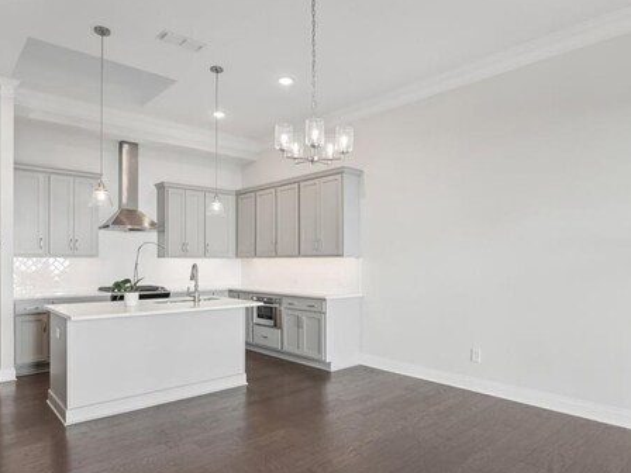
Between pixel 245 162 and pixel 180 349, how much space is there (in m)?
4.09

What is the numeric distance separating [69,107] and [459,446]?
548cm

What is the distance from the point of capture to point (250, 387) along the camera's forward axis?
15.1 ft

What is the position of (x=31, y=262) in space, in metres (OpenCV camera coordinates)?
(-3.50, 0.33, 5.72)

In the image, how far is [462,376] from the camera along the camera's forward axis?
4.59m

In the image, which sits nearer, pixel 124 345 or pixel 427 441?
pixel 427 441

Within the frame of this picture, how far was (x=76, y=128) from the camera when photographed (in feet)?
18.9

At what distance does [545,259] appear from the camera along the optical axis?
4050mm

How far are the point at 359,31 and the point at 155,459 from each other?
140 inches

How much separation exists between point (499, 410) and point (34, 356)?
4.81 metres

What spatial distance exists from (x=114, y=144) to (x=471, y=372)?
5.37m

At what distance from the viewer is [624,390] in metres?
3.56

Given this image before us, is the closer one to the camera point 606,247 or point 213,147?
point 606,247

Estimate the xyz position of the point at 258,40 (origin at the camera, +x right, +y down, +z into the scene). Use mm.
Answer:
(-487, -1663, 4049)

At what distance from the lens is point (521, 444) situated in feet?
10.6

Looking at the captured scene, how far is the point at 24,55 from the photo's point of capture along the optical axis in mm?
4427

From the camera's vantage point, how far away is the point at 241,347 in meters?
4.68

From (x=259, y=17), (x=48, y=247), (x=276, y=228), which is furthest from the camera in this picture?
(x=276, y=228)

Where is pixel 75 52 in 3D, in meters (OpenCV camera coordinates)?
(-2.22, -1.69, 4.38)

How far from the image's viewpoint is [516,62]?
14.1 ft

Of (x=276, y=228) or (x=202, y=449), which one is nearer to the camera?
(x=202, y=449)

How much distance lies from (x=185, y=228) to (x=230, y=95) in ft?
7.45

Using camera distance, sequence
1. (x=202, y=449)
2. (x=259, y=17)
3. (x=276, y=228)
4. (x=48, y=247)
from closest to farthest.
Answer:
(x=202, y=449), (x=259, y=17), (x=48, y=247), (x=276, y=228)
